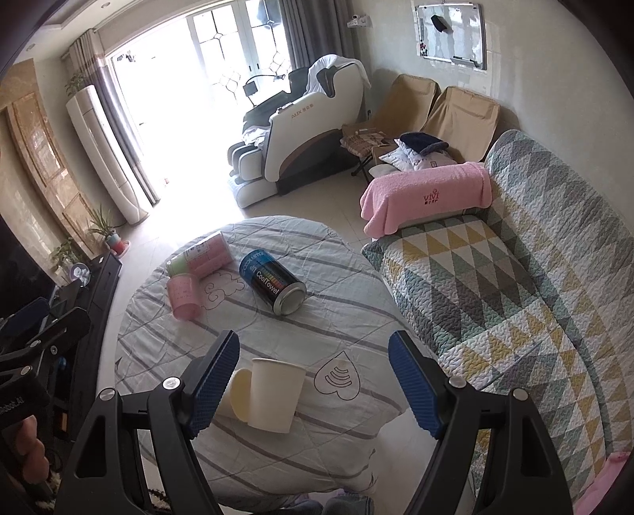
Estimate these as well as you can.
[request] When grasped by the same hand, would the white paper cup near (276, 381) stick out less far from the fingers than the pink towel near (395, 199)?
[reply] Yes
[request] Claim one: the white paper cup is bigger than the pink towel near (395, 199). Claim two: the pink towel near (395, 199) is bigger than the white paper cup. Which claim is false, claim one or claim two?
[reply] Claim one
